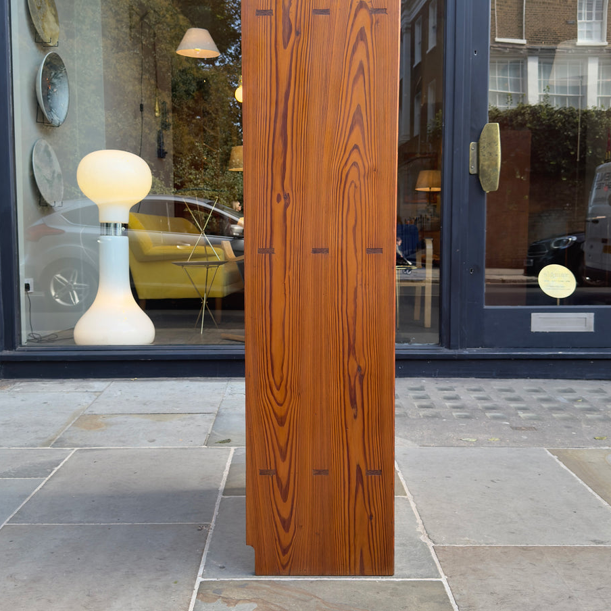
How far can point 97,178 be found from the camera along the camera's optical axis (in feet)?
18.7

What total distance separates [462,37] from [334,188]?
334 cm

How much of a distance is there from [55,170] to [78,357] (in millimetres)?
1538

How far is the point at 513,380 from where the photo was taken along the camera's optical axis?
202 inches

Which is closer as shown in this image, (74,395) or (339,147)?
(339,147)

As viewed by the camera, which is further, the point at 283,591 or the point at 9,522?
the point at 9,522

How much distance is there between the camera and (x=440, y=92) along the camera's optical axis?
205 inches

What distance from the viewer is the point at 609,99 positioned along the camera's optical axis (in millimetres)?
5174

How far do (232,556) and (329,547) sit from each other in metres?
0.34

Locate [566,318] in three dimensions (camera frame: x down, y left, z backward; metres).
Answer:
(0.09, -1.81, -5.22)

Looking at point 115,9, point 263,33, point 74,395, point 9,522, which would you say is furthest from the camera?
point 115,9

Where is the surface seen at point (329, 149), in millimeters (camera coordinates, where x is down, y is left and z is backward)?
(-463, -71, -2215)

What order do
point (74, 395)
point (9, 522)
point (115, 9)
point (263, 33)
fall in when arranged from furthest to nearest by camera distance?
point (115, 9), point (74, 395), point (9, 522), point (263, 33)

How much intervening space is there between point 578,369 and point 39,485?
3.60 meters

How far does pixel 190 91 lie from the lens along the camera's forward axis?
6.23 metres

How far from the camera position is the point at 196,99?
6.21 m

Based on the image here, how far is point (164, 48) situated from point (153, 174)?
1181 mm

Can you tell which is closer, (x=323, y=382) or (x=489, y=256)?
(x=323, y=382)

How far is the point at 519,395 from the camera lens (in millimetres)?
4717

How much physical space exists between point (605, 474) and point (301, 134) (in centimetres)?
210

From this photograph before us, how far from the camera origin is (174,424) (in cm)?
407

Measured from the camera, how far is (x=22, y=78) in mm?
5371

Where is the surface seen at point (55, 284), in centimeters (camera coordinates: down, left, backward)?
(-16, 190, -568)
